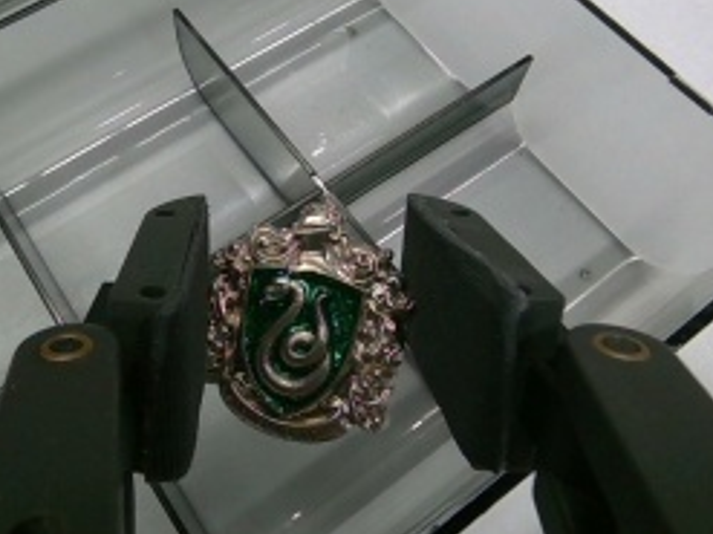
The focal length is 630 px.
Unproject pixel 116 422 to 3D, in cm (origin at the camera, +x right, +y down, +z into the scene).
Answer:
(-2.3, 1.5, 5.8)

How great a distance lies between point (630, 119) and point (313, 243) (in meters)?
0.08

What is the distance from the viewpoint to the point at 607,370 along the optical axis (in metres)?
0.07

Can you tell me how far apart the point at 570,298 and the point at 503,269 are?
8.1 cm

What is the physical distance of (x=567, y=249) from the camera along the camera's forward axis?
16.3 centimetres

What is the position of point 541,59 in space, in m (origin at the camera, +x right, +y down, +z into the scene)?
(0.042, -0.048, 0.150)

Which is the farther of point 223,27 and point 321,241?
point 223,27

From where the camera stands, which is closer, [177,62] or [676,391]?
[676,391]

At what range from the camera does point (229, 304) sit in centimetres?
9.2

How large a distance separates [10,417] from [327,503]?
0.296 feet

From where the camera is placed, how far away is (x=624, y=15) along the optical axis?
19.4cm

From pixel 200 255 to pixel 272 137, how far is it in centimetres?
5.7

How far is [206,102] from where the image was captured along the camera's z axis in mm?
163

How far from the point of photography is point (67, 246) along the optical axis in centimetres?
14.6

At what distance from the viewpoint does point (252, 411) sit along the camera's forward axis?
0.09m

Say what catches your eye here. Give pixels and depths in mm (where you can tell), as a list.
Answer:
- metal crest badge (304, 330): 89 mm
- clear plastic organiser box (587, 157)

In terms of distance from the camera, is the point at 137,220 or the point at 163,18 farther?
the point at 163,18

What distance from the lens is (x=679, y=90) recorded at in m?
0.13
